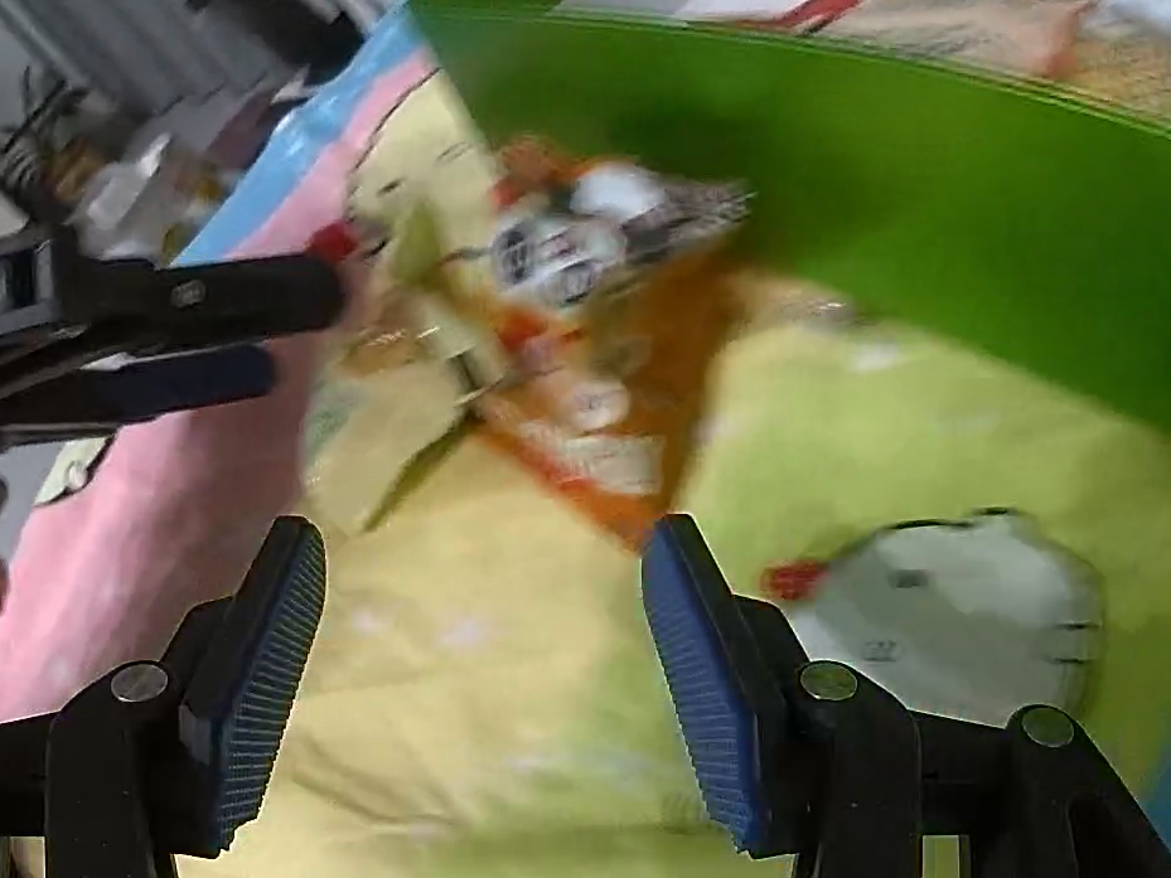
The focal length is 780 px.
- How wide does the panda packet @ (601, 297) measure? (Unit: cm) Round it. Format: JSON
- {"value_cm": 7}
